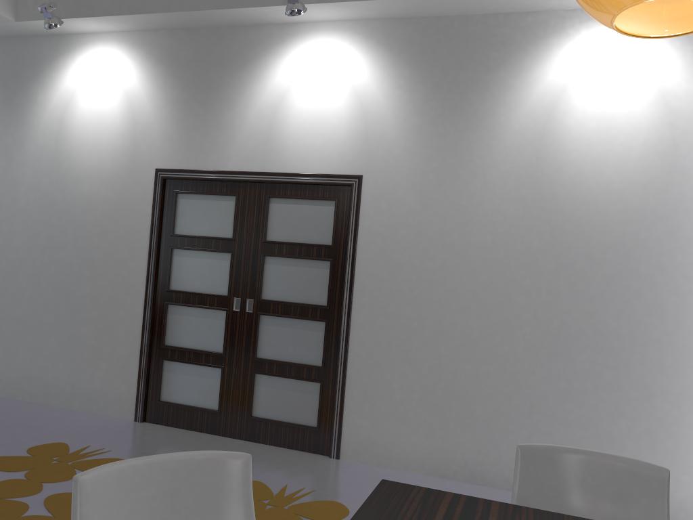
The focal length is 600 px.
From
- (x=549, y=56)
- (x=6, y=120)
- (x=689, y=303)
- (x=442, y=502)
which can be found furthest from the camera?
(x=6, y=120)

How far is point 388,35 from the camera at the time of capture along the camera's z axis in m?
4.33

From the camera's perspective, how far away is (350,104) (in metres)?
4.40

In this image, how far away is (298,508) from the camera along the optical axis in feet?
11.2

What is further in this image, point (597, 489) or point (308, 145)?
point (308, 145)

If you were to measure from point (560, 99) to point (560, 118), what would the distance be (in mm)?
126

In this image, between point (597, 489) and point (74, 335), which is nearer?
point (597, 489)

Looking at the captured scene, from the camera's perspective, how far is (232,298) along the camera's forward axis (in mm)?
4661

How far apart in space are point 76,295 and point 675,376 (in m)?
4.56

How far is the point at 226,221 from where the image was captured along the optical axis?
15.5ft

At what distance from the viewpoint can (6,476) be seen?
11.6 feet

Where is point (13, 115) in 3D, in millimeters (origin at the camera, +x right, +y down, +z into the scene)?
(-2974, -1292, 5366)

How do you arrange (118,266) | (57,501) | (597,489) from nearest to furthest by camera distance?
1. (597,489)
2. (57,501)
3. (118,266)

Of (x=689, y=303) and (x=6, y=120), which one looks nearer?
(x=689, y=303)

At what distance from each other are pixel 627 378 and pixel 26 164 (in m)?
5.09

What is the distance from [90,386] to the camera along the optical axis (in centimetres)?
502

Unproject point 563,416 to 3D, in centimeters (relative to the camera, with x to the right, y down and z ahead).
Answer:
(140, 101, 389)

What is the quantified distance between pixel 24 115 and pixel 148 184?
1466 millimetres

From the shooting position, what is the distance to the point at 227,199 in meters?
4.73

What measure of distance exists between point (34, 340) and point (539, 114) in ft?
14.8

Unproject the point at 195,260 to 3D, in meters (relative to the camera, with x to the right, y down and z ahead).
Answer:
(-1.21, 0.00, 4.80)

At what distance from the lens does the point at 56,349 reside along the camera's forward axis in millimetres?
5135

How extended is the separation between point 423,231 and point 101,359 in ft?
9.45
